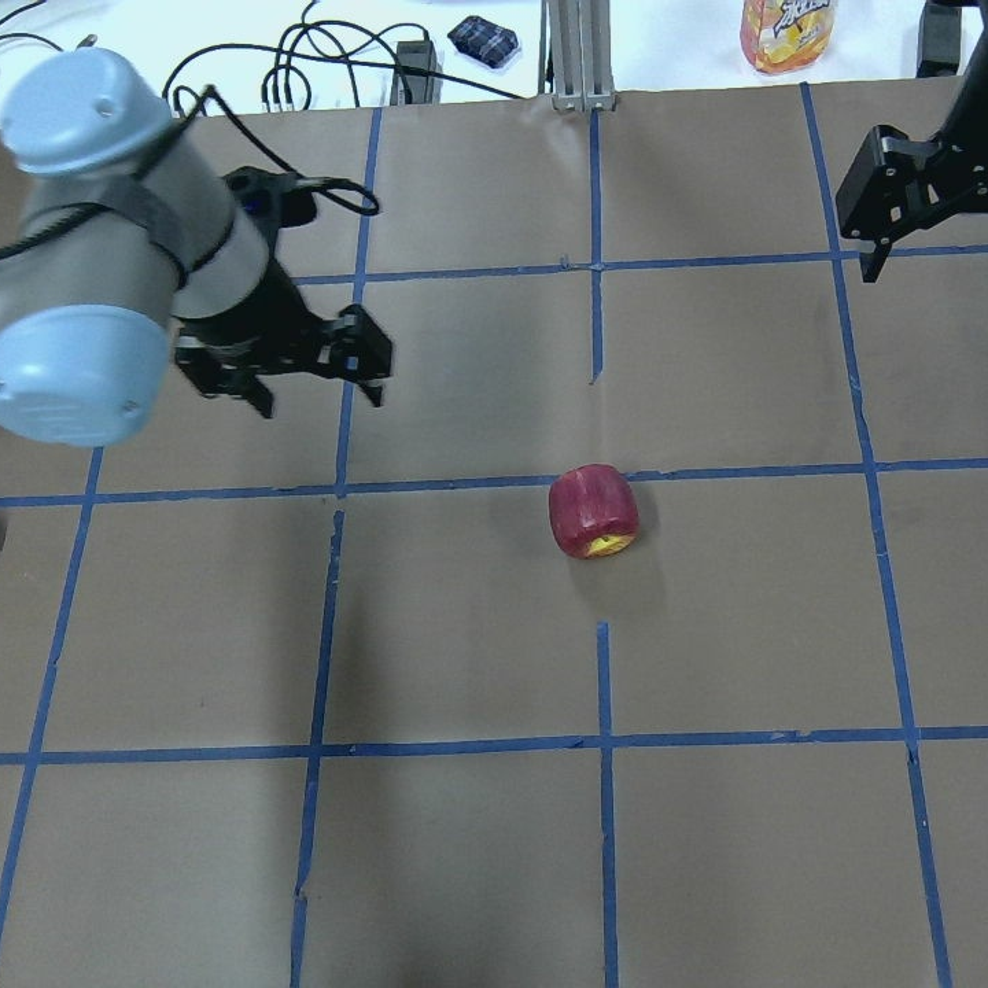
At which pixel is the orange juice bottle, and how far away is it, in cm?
(777, 36), 114.2 cm
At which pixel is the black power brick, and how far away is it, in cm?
(413, 54), 121.1 cm
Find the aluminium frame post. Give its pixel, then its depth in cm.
(574, 36), 98.0 cm
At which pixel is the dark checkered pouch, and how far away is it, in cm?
(493, 45), 120.5 cm
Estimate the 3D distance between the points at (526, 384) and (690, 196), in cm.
28.1
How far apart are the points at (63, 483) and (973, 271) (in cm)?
90.6
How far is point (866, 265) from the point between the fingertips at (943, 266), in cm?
5.2
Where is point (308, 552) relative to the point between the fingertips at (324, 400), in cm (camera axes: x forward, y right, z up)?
10.5, -4.3, -12.8
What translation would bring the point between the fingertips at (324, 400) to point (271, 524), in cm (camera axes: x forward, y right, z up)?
11.5, -8.0, -10.3
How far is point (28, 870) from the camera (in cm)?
76.9
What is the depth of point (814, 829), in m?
0.748
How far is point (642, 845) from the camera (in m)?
0.748
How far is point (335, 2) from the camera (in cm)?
128.2
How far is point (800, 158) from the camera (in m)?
1.023
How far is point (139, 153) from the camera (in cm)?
48.8
